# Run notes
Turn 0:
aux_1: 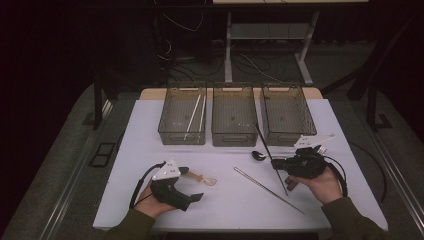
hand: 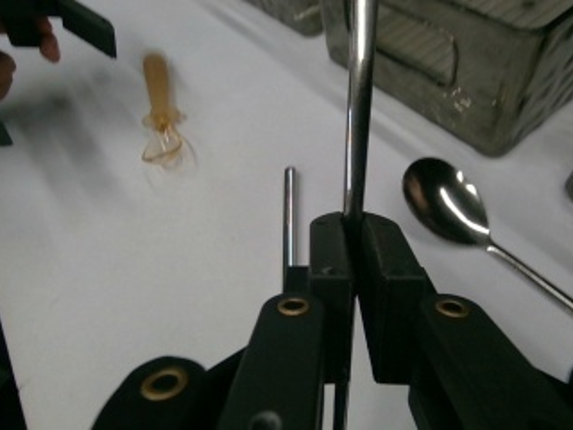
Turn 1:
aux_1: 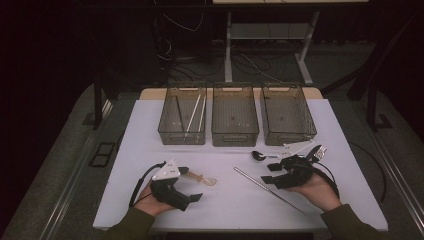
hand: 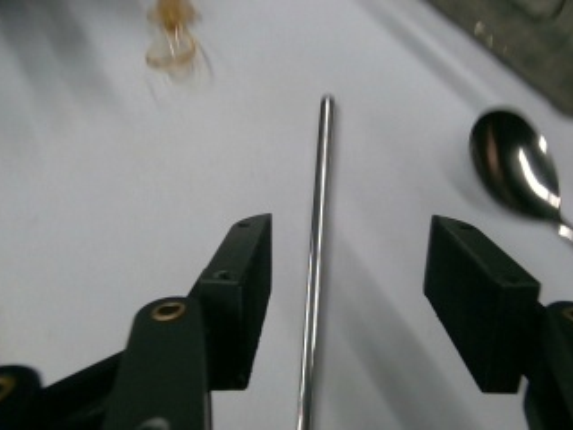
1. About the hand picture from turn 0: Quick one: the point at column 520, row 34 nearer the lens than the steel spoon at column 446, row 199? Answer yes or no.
yes
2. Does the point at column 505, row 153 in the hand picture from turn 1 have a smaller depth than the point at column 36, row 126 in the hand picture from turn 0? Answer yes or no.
yes
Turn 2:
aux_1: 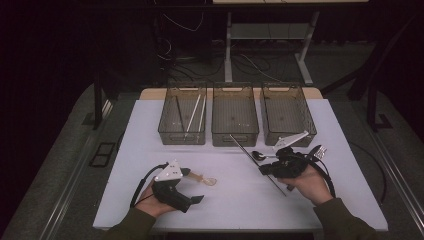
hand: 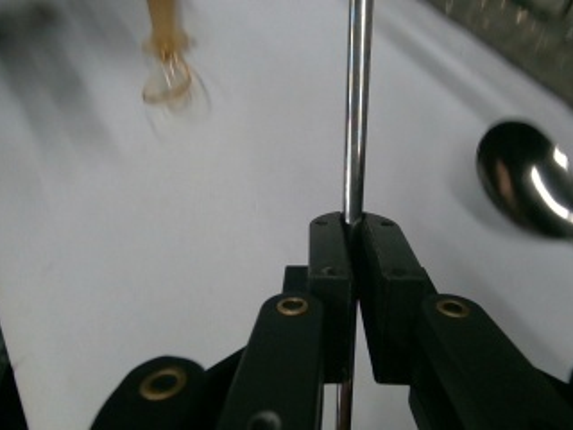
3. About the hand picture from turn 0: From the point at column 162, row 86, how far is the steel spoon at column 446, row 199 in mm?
228
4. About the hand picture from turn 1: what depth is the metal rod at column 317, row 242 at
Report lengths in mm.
165
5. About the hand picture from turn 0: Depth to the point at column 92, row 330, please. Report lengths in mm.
213
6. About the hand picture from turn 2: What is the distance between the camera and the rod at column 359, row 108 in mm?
91
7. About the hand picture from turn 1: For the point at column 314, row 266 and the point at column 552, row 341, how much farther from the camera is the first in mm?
102
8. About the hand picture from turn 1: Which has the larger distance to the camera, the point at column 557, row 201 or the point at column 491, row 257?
point at column 557, row 201
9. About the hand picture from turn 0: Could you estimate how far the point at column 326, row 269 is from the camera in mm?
76
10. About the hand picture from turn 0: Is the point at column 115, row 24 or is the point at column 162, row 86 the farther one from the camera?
point at column 115, row 24
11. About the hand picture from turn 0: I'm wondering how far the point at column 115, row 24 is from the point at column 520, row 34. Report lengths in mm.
385
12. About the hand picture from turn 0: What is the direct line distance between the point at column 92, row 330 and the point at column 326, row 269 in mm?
183
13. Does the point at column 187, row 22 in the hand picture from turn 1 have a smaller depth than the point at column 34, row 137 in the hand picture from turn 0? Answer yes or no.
yes
